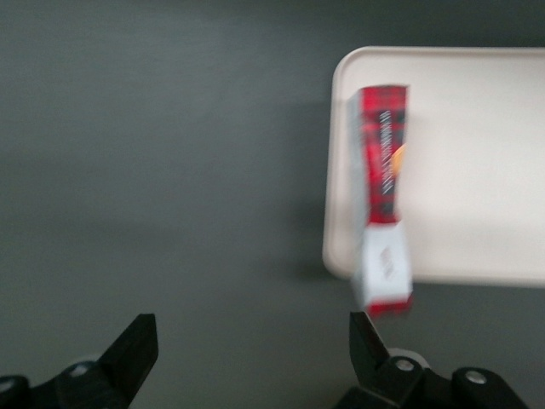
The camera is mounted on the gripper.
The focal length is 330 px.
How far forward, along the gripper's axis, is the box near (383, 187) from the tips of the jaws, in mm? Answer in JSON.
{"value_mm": 149}
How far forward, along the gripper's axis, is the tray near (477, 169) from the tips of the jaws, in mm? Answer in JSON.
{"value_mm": 240}
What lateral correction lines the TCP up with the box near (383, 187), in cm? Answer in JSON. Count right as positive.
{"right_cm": 11.3}
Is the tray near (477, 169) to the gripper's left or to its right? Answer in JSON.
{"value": "right"}
